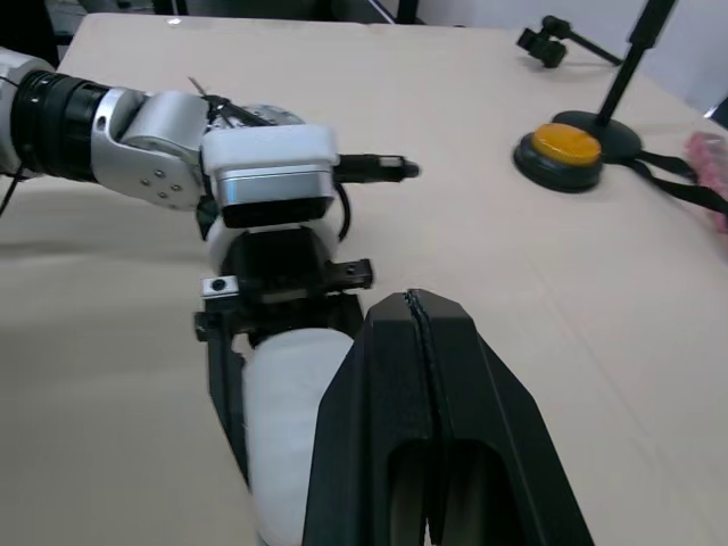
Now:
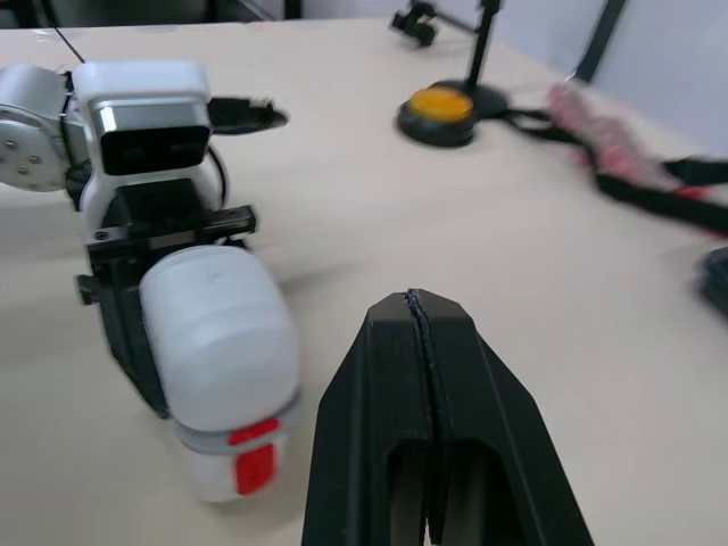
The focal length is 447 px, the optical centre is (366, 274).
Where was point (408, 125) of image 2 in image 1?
[528, 160]
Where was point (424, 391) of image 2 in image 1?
on the gripper
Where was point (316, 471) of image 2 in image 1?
on the gripper
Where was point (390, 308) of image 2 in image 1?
on the gripper
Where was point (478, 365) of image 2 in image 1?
on the gripper
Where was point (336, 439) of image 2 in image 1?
on the gripper
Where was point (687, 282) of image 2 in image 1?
out of view
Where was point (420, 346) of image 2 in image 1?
on the gripper
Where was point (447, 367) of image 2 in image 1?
on the gripper
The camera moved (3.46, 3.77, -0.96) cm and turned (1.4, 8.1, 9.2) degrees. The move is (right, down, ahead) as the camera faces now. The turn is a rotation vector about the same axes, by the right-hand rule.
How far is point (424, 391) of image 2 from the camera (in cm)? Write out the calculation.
Match in image 1: it moves with the camera, so can't triangulate
Depth ≈ 6.3 cm
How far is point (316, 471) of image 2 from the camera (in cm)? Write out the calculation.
Match in image 1: it moves with the camera, so can't triangulate
Depth ≈ 5.8 cm
